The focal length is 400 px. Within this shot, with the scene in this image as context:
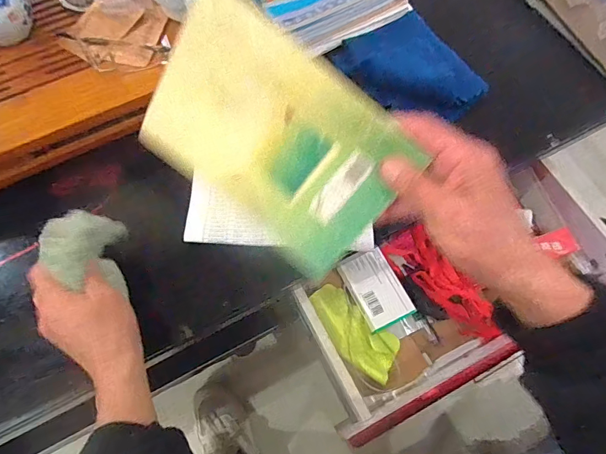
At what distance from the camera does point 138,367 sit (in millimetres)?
342

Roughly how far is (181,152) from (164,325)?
0.331 metres

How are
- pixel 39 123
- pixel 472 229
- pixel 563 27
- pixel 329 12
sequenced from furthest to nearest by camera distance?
pixel 563 27 → pixel 329 12 → pixel 39 123 → pixel 472 229

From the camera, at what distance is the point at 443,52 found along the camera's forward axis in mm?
535

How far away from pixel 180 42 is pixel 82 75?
0.227 meters

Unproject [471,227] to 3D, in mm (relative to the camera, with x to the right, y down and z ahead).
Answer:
(108, 1, 259)

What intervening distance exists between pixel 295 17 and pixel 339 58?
7.4 cm

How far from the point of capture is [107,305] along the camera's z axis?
13.71 inches

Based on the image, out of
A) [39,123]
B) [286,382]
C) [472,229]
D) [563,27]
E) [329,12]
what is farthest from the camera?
[563,27]

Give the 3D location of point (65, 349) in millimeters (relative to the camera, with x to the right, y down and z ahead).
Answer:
(-203, 105, 342)

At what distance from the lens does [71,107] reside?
1.485 feet

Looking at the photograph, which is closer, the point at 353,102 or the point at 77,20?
the point at 353,102

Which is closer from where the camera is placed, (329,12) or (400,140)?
(400,140)

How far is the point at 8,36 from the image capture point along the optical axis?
1.474ft

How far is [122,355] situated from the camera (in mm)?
336

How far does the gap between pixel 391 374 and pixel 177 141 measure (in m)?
0.402

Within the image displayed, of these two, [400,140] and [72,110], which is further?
[72,110]

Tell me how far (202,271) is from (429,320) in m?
0.356

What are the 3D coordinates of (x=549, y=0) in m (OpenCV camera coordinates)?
(0.661, -0.608, 1.095)

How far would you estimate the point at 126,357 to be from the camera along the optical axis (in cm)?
33.7

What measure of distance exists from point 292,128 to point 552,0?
3.801ft

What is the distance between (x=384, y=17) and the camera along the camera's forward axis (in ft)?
1.809

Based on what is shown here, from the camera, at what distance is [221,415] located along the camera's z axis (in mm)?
725
